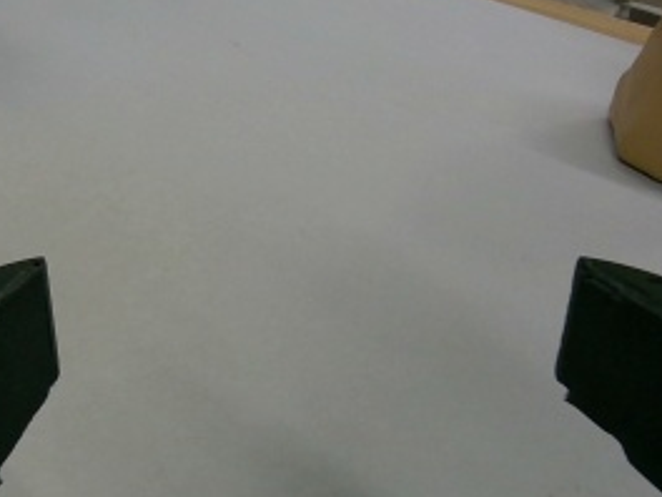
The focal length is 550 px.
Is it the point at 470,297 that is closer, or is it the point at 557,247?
the point at 470,297

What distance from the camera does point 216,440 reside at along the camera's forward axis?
0.147 metres

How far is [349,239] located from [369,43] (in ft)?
0.545

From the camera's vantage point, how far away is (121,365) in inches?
6.22

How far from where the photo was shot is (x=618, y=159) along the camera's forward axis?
0.884ft

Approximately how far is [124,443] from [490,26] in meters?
0.333

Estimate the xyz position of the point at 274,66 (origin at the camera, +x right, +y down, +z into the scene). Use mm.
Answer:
(-31, -99, 295)

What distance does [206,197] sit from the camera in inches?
8.47

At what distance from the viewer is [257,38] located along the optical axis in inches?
12.45

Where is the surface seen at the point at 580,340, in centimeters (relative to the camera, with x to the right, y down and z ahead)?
(4.0, 1.5, 9.5)

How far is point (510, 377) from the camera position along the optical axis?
0.578 ft

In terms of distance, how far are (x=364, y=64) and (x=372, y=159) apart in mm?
89

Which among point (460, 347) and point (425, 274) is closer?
point (460, 347)

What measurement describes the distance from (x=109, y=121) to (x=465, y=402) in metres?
0.192

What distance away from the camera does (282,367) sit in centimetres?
16.6

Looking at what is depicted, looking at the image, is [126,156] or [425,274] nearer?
[425,274]

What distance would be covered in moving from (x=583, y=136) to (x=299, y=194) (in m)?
0.148

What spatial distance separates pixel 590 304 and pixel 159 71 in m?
0.251

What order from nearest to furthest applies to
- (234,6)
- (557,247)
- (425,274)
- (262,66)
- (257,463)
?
(257,463) < (425,274) < (557,247) < (262,66) < (234,6)

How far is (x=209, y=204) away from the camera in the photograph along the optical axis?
0.212 metres

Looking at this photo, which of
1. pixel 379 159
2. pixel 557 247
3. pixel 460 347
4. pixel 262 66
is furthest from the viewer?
pixel 262 66

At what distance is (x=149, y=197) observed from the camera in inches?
8.29

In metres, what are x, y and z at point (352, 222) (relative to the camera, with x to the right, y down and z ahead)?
(0.008, -0.010, 0.216)
